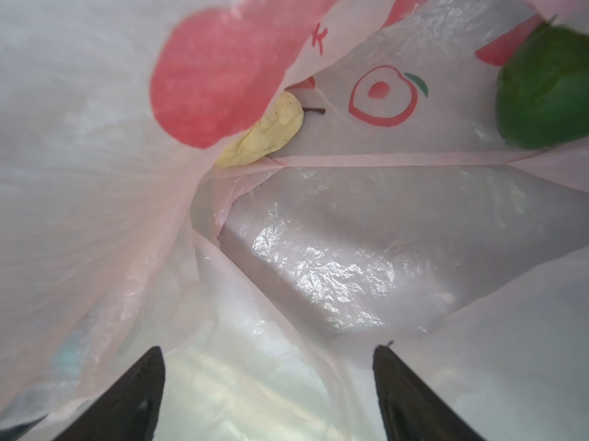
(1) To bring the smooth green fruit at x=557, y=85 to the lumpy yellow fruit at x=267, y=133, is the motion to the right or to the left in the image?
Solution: left
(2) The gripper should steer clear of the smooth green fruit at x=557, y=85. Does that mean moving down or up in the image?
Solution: down
